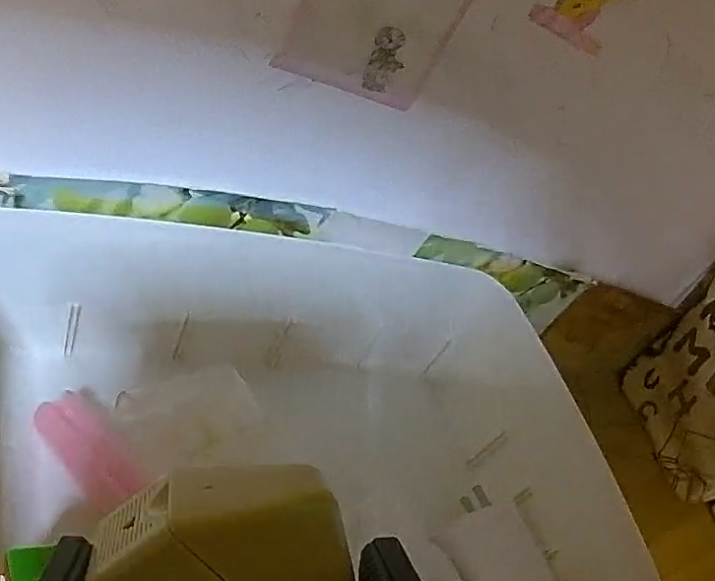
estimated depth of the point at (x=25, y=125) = 206 millimetres.
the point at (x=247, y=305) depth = 309 millimetres.
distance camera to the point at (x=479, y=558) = 278 millimetres.
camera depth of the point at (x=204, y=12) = 207 millimetres.
